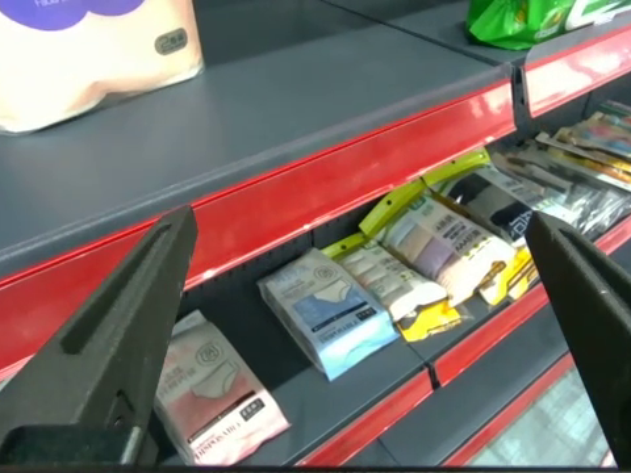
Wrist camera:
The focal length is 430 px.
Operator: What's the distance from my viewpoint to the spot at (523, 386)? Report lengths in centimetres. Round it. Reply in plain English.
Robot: The distance between the lens and the spot at (523, 386) is 97 centimeters.
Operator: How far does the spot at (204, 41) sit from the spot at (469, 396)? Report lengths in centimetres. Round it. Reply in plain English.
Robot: A straight line from the spot at (469, 396) to the spot at (204, 41) would be 90 centimeters long.
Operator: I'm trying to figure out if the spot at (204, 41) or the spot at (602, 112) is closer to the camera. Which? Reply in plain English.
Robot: Measured from the camera, the closer of the spot at (204, 41) and the spot at (602, 112) is the spot at (204, 41).
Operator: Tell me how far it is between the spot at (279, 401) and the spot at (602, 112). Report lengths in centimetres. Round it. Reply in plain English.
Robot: The distance from the spot at (279, 401) to the spot at (602, 112) is 107 centimeters.
